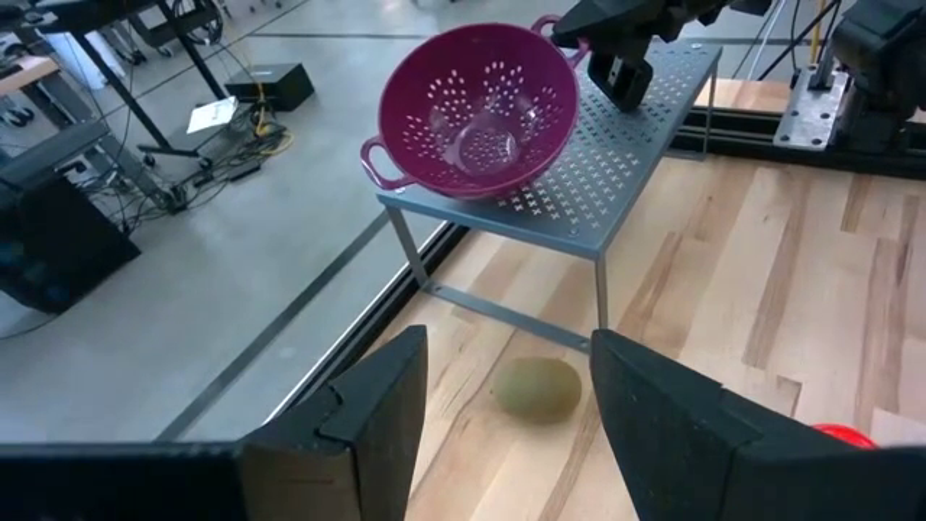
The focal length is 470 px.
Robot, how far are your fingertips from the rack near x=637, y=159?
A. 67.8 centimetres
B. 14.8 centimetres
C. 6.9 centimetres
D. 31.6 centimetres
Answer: D. 31.6 centimetres
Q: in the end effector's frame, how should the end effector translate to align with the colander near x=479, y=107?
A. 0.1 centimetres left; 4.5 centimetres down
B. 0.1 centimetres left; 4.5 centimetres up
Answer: B. 0.1 centimetres left; 4.5 centimetres up
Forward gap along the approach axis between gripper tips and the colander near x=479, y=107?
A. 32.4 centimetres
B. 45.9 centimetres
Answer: A. 32.4 centimetres
